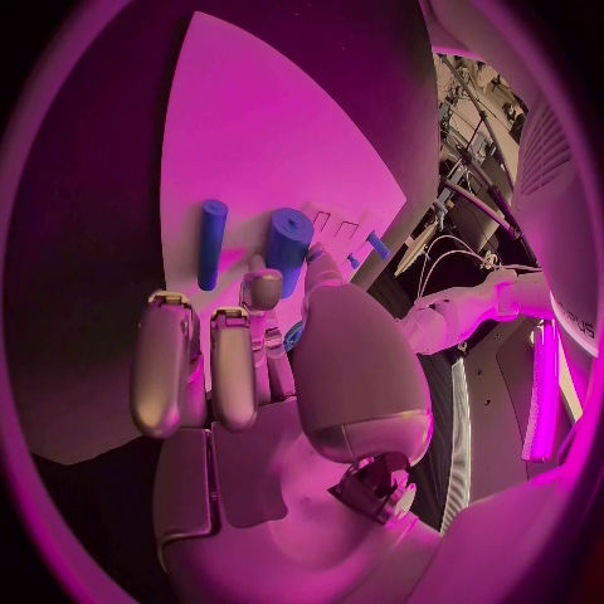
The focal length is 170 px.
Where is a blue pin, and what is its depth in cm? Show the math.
Position in the image: (212, 243)
Endpoints: (208, 291), (215, 201)
Size in the image = √((215 - 208)² + (291 - 201)²) = 90 px
True size ≈ 5.0 cm
Depth = focal length · true size / size in the image = 170 · 5.0 / 90 = 9.4 cm
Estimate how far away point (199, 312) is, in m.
0.141
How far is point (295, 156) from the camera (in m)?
0.101
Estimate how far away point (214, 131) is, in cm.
6.2
